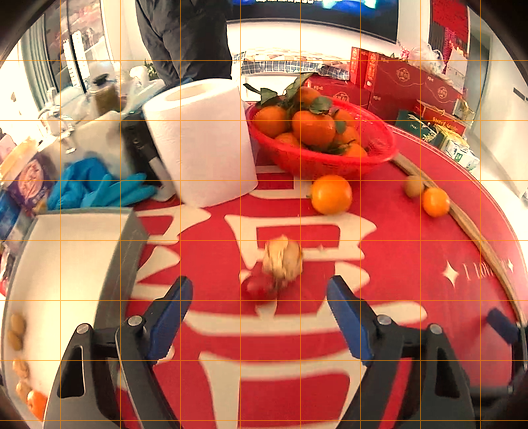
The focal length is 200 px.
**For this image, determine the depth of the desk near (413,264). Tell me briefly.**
13.6 cm or so.

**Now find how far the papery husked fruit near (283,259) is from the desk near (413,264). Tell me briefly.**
~12.0 cm

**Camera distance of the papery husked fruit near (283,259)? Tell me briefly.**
12.2 cm.

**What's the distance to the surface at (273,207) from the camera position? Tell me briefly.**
Somewhere near 17.9 cm.

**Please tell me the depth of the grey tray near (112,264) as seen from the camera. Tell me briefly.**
The camera is 11.2 cm from the grey tray near (112,264).

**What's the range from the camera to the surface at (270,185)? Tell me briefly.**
19.6 cm, roughly.

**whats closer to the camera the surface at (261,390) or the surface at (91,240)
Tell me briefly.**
The surface at (261,390) sits closer.

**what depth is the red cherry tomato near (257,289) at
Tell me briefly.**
I'd estimate 11.5 cm.

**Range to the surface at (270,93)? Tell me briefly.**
Close to 17.1 cm.

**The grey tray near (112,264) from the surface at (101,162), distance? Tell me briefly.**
I'd say 13.2 cm.

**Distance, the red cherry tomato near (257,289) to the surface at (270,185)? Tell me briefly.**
My estimate is 11.2 cm.

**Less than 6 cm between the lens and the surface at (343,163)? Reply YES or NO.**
NO

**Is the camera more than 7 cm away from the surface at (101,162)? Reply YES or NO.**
YES

